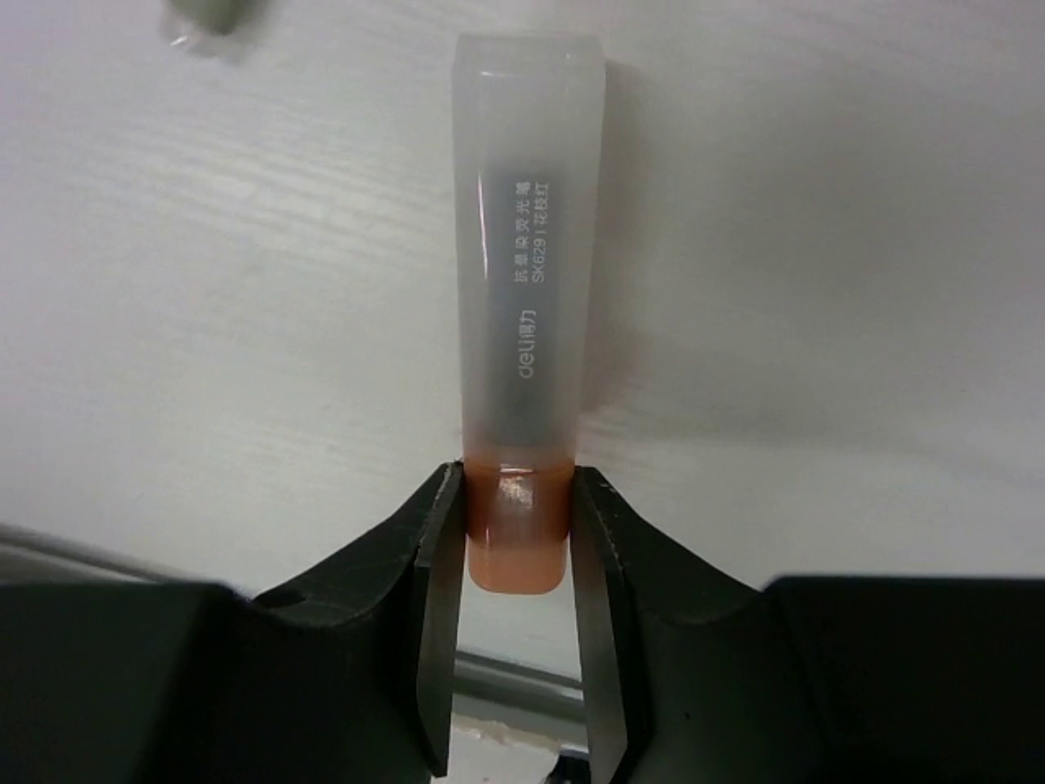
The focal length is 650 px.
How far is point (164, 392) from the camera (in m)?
0.167
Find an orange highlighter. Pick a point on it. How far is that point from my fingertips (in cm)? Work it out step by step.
Where the fingertips would meet: pixel (517, 479), depth ≈ 14.9 cm
Orange highlighter: pixel (528, 90), depth ≈ 9.5 cm
Forward = object depth - fingertip depth = 9.5 - 14.9 = -5.4 cm
Right of the fingertips ≈ 0.2 cm
Down from the fingertips ≈ -6.5 cm
Total distance = sqrt(forward^2 + right^2 + down^2) = sqrt((-5.4)^2 + 0.2^2 + (-6.5)^2) = 8.5 cm
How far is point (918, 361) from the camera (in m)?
0.137
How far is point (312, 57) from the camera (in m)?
0.116
